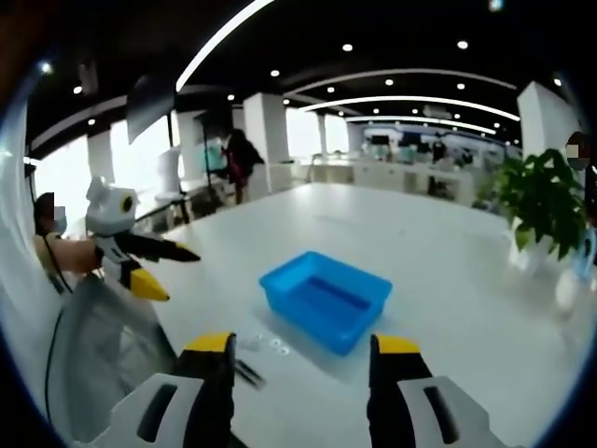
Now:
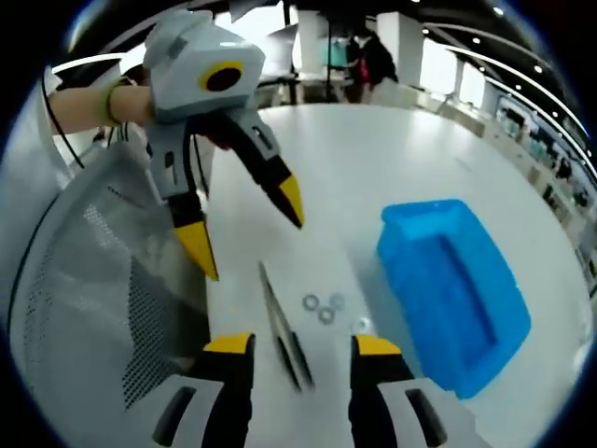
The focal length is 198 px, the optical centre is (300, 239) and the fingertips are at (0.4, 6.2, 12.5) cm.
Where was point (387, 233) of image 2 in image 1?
[268, 292]
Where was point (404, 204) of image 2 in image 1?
[271, 271]
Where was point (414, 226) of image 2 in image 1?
[285, 281]
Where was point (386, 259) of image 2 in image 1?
[277, 307]
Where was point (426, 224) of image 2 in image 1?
[294, 276]
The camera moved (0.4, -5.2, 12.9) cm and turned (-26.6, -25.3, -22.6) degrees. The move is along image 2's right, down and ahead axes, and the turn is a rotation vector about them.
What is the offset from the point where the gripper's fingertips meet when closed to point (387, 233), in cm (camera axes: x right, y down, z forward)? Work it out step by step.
Same point in image 1: (268, 292)
Lens distortion: small
With the camera's turn undone = (268, 292) rotated by (26.6, 25.3, 22.6) degrees = (357, 201)
Parallax in y = 201 − 233 = -32 px
Pixels from centre = 201 − 239 = -38 px
Depth = (focal length × move down − pixels from centre × move ahead) ÷ parallax = (198 × (-5.2) − (-38) × 12.9) ÷ (-32) = (-1029.6 − (-490.2)) ÷ (-32) = -539.4 ÷ (-32) = 16.9 cm
Right of the camera ≈ 7.9 cm
Down from the camera ≈ -0.5 cm
Offset = (right, down, depth) − fingertips = (7.9, -0.5, 16.9) − (0.4, 6.2, 12.5) = (7.5, -6.7, 4.4) cm
Between the fingers? no
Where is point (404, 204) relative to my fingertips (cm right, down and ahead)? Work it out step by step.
Same point in image 1: (271, 271)
Lens distortion: too large to triangulate
Depth by eye ≈ 16.3 cm
Right of the camera ≈ 9.6 cm
Down from the camera ≈ -3.2 cm
Offset = (right, down, depth) − fingertips = (9.6, -3.2, 16.3) − (0.4, 6.2, 12.5) = (9.2, -9.4, 3.8) cm
Between the fingers? no
